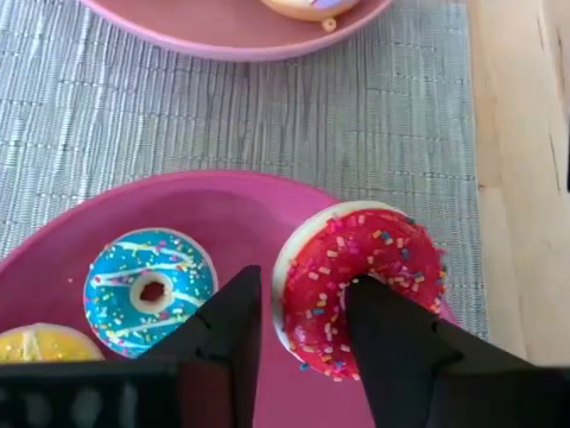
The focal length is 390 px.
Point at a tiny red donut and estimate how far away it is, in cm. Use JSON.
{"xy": [359, 238], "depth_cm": 9.4}
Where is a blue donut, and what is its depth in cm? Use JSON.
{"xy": [153, 257], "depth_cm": 14.4}
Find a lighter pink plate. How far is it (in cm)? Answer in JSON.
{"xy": [232, 30], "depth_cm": 18.7}
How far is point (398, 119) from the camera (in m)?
0.20
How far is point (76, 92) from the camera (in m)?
0.18
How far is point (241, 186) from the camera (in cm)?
15.4
